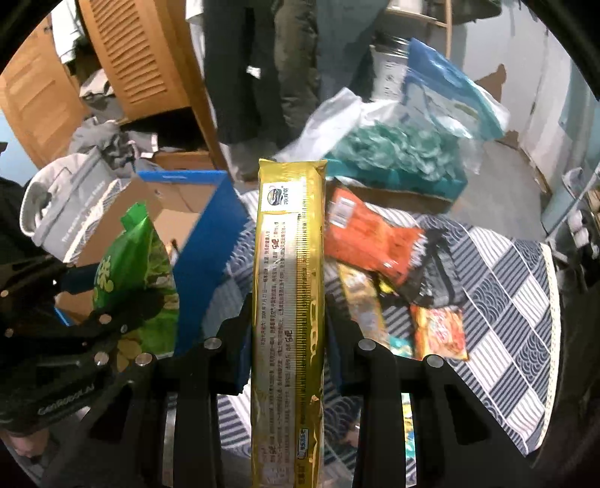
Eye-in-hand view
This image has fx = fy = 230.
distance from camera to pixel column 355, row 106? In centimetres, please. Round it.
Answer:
Somewhere near 44 centimetres.
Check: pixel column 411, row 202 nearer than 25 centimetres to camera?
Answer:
No
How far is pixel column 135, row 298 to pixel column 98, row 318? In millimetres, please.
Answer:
Looks like 33 millimetres.
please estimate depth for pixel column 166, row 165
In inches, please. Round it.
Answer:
About 36 inches from the camera.
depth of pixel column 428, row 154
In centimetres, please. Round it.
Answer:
I'd say 37 centimetres.
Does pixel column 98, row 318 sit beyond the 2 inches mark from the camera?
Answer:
Yes
